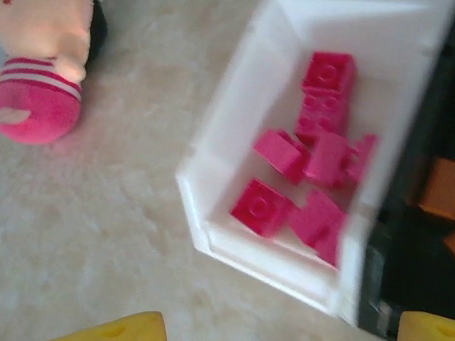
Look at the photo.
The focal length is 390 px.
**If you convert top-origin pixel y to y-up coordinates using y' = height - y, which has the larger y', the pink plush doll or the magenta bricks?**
the pink plush doll

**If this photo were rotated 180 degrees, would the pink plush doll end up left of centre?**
no

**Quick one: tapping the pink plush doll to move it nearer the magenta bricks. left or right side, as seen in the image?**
left

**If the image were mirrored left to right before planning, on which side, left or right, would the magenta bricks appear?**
left

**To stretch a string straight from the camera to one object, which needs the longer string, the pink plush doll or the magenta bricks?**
the pink plush doll

